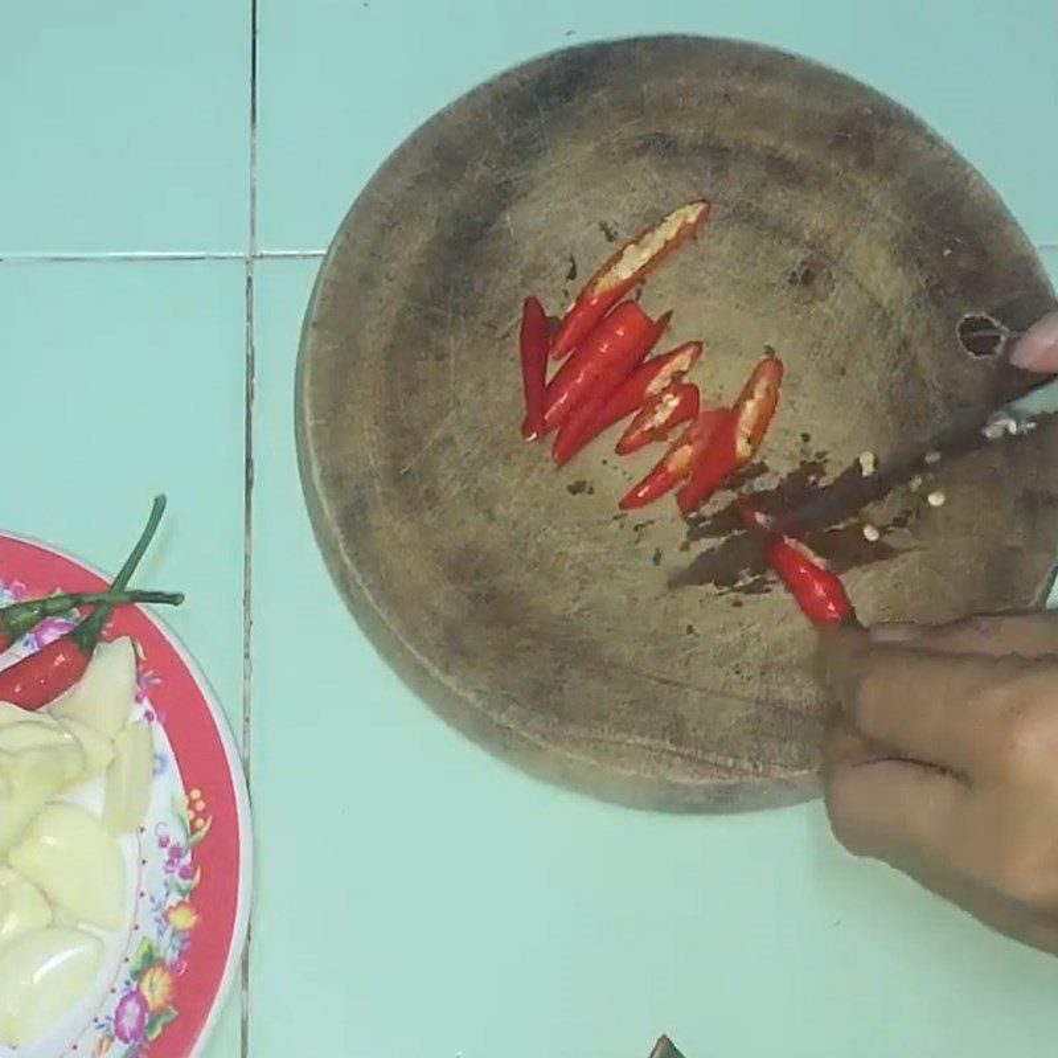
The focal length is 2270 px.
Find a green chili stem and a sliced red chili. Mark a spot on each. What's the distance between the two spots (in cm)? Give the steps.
Green chili stem: at (118, 583), depth ~ 68.8 cm
Sliced red chili: at (626, 273), depth ~ 72.1 cm
Offset in the image plane ~ 18.4 cm
Depth offset = 72.1 - 68.8 = 3.3 cm
Total distance = sqrt(offset in the image plane**2 + depth offset**2) = sqrt(18.4**2 + 3.3**2) = 18.7 cm
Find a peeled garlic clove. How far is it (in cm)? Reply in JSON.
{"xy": [74, 864], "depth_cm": 65.5}
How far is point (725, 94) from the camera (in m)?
0.740
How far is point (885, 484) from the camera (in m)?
0.715
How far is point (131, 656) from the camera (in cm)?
68.0
